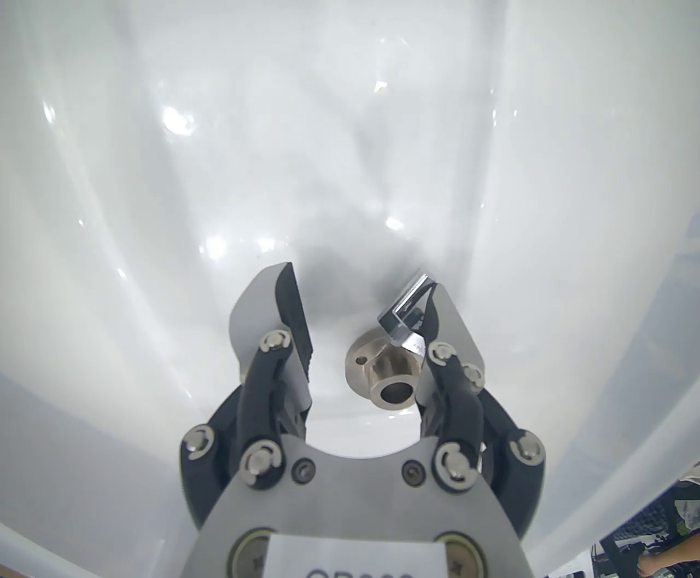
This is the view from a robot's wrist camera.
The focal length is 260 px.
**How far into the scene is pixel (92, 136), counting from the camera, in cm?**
9.0 cm.

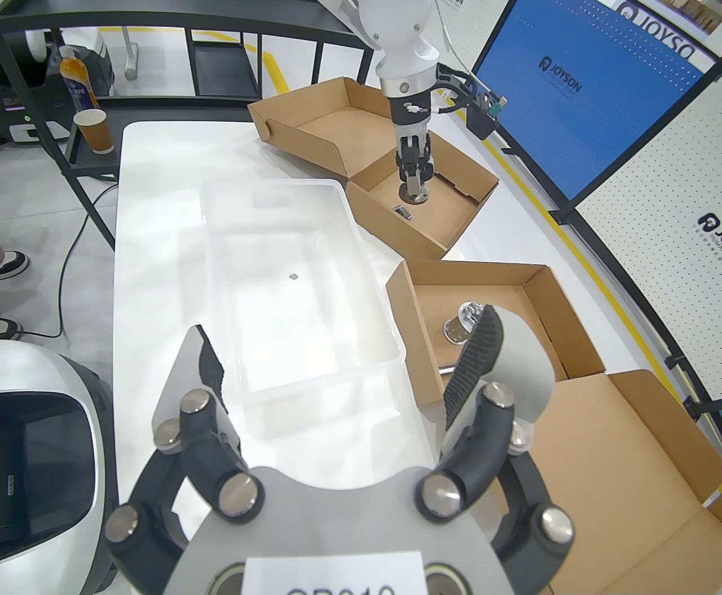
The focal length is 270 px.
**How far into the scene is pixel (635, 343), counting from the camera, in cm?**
124.9 cm.

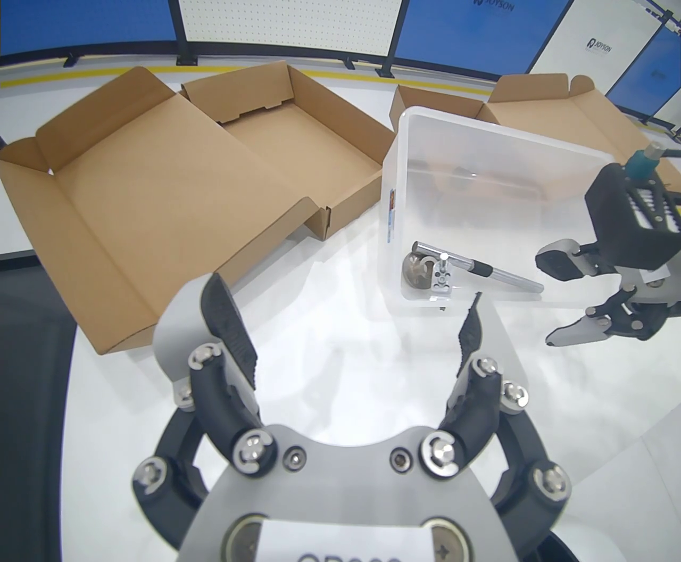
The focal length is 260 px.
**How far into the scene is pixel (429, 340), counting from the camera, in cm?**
31.7 cm.

